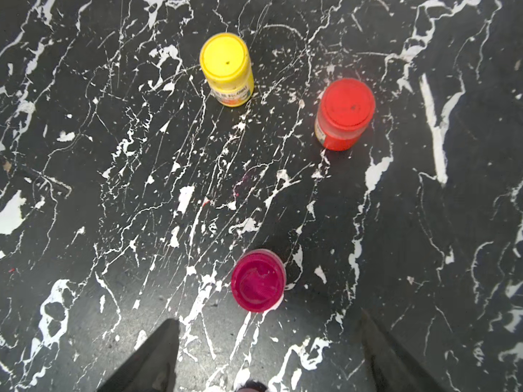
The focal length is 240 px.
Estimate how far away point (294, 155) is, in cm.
18.1
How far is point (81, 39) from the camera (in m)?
0.207
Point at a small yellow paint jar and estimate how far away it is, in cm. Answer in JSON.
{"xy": [224, 57], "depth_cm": 15.9}
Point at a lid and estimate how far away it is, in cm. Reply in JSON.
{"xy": [346, 104], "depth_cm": 14.9}
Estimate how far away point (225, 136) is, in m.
0.187
